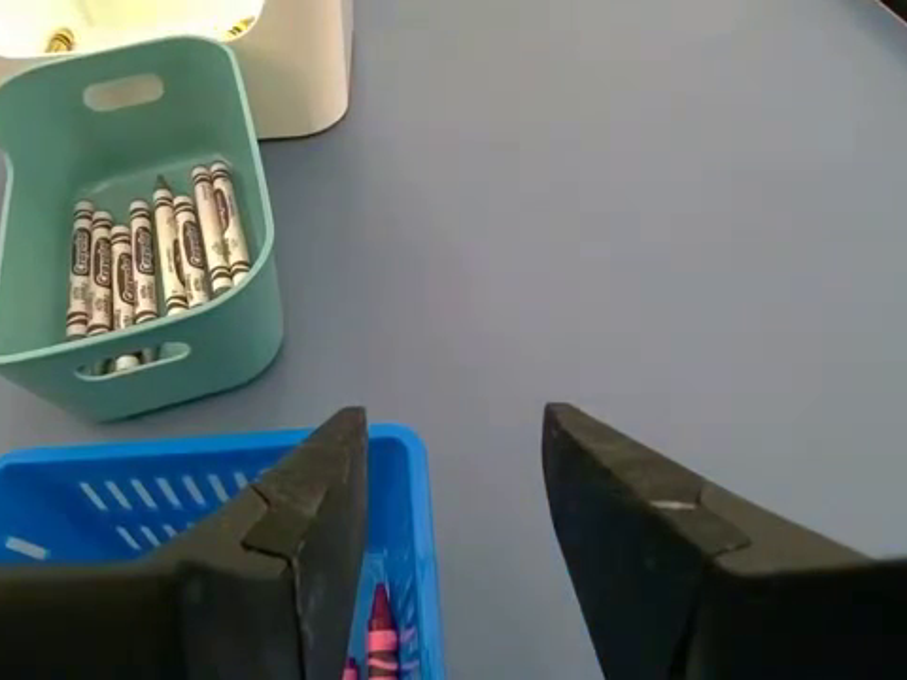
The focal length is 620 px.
### The blue tray at <80, 510>: left or right of the hand? Use a full sentence.
With respect to the fingers, the blue tray at <80, 510> is located on the left.

### What's the forward offset of the blue tray at <80, 510> from the fingertips along the tool axis in centimetres? Use a full sentence.
Along the tool axis, the blue tray at <80, 510> sits beyond the tool tip by 4.5 cm.

